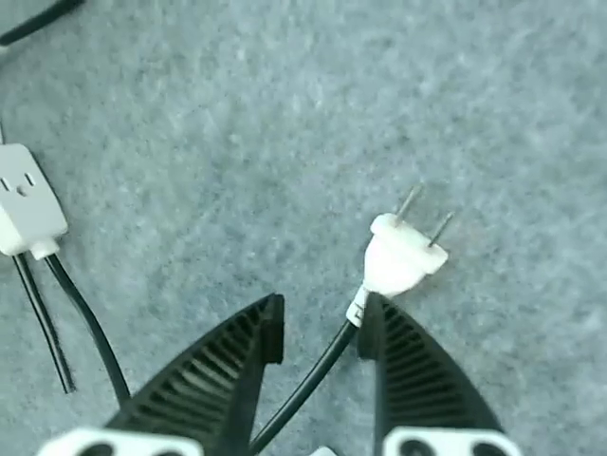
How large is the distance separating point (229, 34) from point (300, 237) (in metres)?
0.08

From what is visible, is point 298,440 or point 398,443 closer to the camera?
point 398,443

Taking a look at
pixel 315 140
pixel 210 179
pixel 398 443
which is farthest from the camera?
pixel 210 179

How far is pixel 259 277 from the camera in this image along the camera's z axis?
0.552 ft

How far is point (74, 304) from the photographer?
22.3 centimetres

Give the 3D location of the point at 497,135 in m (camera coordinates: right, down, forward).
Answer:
(0.051, -0.026, 0.121)

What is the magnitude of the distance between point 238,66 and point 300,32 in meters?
0.03

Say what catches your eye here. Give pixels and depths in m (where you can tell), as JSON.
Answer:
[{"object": "black cord", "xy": [308, 385]}, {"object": "loose two-prong plug", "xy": [400, 255], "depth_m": 0.134}]

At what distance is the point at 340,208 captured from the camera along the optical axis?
147mm

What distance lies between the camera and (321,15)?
0.14 meters

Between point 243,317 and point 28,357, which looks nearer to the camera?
point 243,317

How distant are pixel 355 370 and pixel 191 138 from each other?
11.0 centimetres

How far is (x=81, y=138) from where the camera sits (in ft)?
0.67

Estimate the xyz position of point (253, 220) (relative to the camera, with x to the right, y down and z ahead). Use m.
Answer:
(-0.024, -0.003, 0.164)

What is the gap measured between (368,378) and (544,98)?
0.347 feet

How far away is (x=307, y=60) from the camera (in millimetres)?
143

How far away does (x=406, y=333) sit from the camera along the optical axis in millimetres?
109

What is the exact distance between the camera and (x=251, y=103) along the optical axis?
6.14 inches
